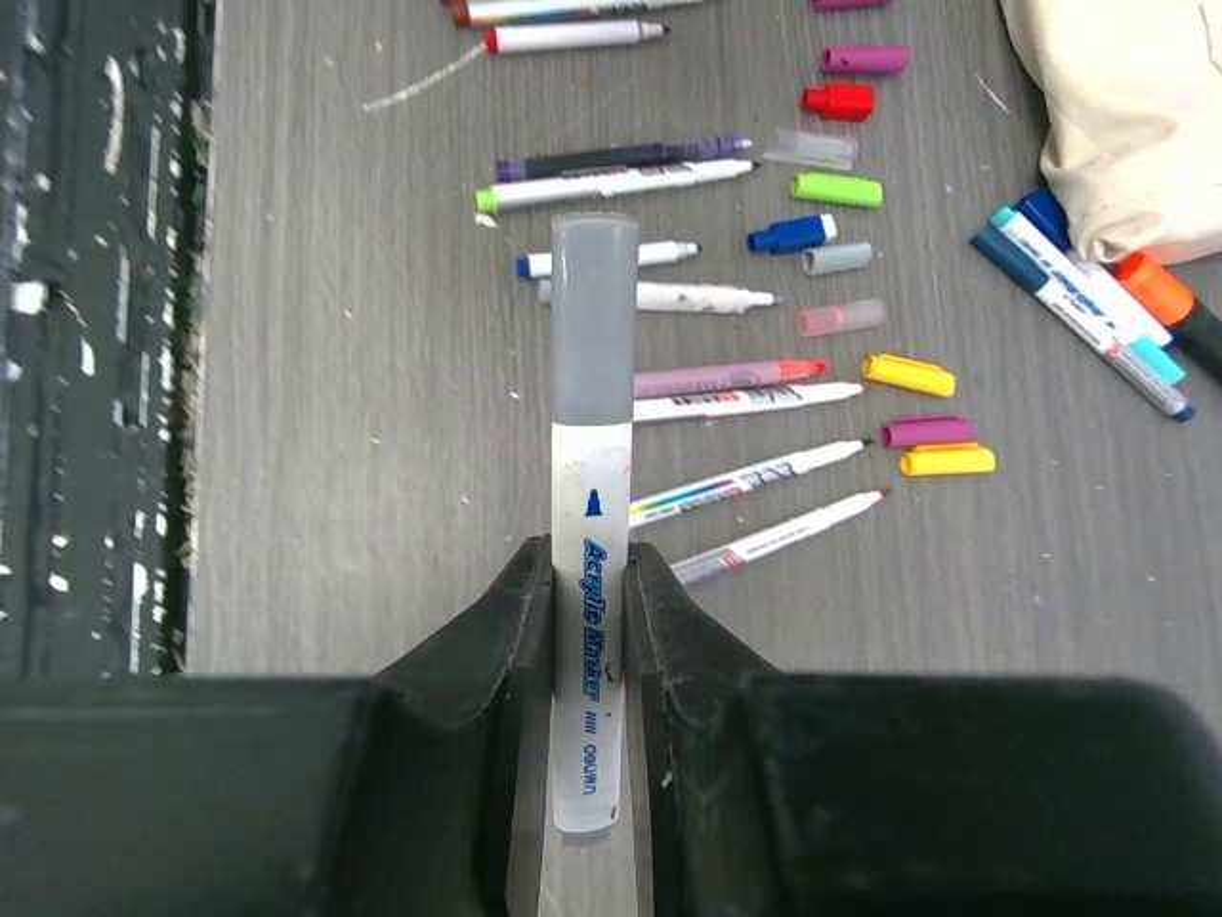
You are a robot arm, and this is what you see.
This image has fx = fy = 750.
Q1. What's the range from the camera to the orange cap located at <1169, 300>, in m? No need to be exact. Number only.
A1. 0.36

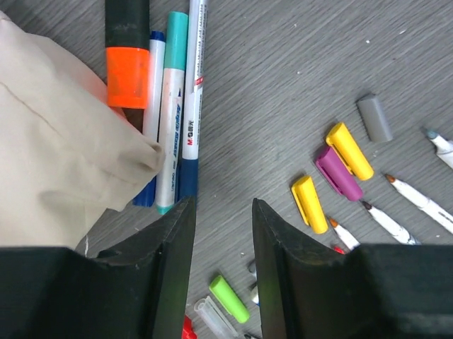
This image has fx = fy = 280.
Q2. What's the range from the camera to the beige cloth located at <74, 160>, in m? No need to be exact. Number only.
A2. 0.13

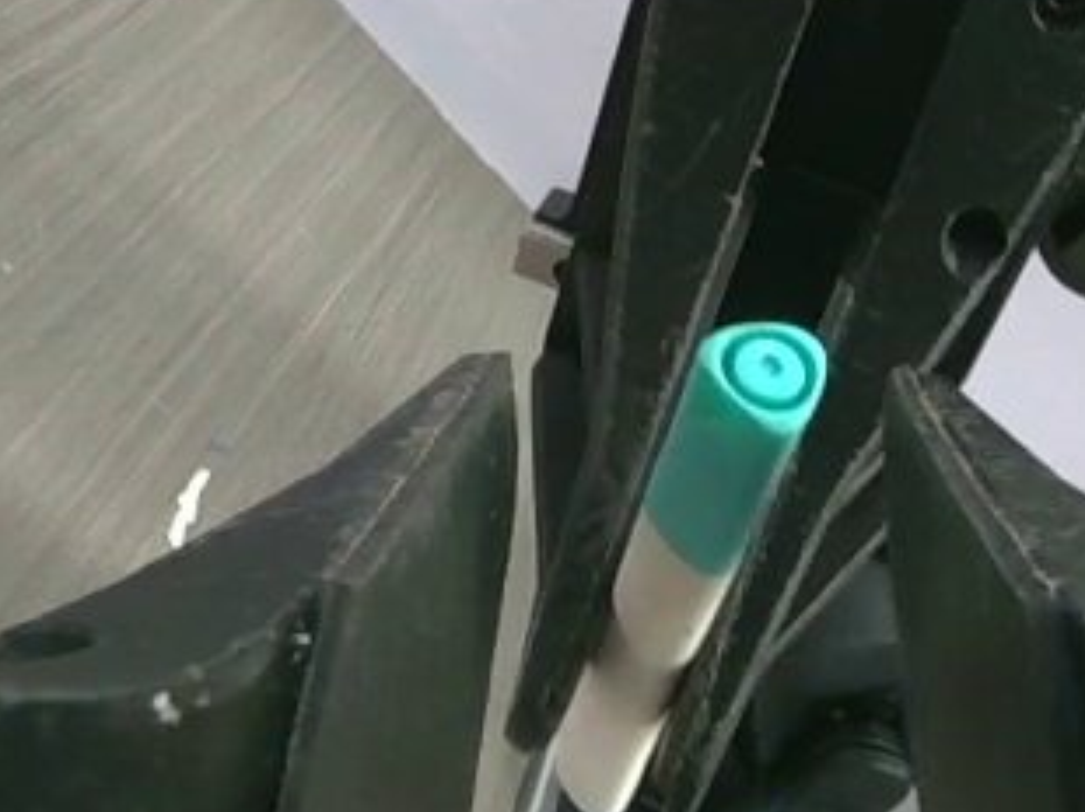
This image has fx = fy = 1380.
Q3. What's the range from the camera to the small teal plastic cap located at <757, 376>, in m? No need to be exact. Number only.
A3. 0.13

